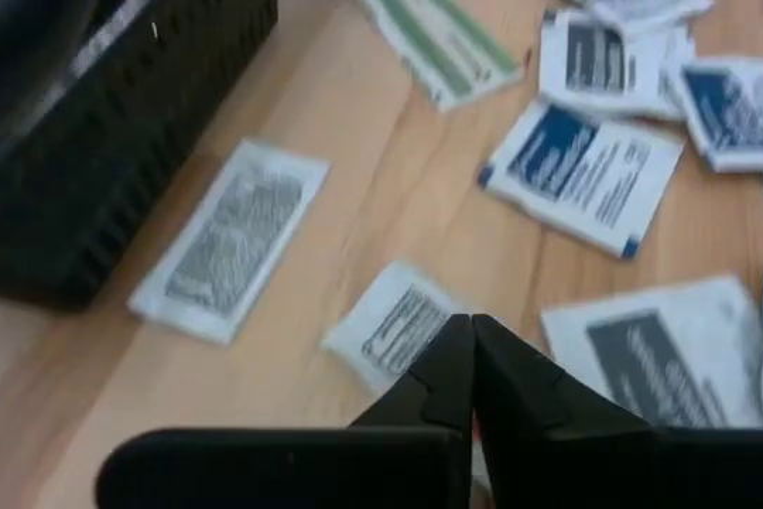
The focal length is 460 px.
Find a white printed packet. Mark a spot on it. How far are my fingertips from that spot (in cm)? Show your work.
Where the fingertips would meet: pixel (473, 339), depth ≈ 11.0 cm
White printed packet: pixel (661, 345), depth ≈ 11.5 cm
Ahead = object depth - fingertip depth = 11.5 - 11.0 = 0.5 cm
Right of the fingertips ≈ 4.8 cm
Down from the fingertips ≈ 0.3 cm
Straight-line distance = √(ahead² + right² + down²) = √(0.5² + 4.8² + 0.3²) = 4.8 cm
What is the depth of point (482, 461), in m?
0.10
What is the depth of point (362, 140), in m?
0.15
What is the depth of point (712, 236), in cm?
13.1
